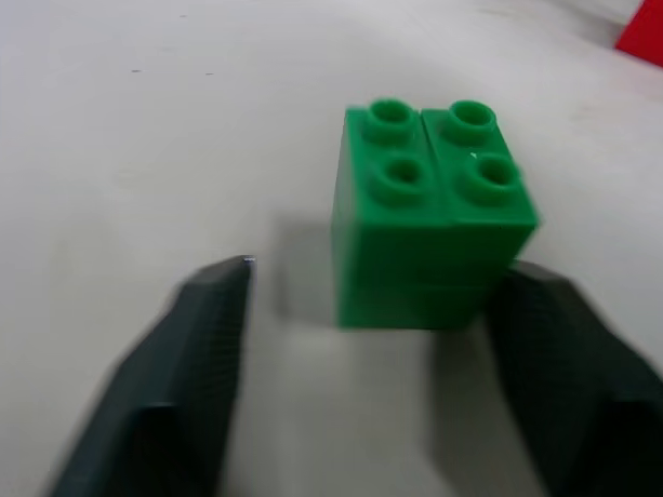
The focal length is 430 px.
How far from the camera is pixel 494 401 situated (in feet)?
0.289

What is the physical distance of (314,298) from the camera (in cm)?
10.1

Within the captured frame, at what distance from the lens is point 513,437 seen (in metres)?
0.083

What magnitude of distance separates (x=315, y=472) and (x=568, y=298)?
0.056 m

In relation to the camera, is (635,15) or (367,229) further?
(635,15)

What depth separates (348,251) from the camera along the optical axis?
0.264 feet

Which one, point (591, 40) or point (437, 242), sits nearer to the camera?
point (437, 242)

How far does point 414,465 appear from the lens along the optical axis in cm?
8.1

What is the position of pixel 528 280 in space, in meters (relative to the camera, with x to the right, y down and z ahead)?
(0.039, 0.006, 0.084)

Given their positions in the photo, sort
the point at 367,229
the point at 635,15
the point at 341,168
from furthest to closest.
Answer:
1. the point at 635,15
2. the point at 341,168
3. the point at 367,229

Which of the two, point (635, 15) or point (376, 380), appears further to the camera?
point (635, 15)

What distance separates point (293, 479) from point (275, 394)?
0.053ft

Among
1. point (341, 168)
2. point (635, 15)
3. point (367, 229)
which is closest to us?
point (367, 229)

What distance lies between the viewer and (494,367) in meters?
0.093

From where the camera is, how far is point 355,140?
0.085m

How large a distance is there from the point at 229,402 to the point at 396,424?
0.033m

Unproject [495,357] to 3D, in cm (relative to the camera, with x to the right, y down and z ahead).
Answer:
(3.6, 2.4, 9.2)

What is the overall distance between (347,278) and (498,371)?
0.122 ft

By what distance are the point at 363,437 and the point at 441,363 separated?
0.078 feet

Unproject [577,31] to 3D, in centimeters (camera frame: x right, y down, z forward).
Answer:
(12.1, -10.7, 20.7)

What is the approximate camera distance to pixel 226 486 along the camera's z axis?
0.241 ft

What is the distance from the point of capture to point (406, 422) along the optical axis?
0.280 ft
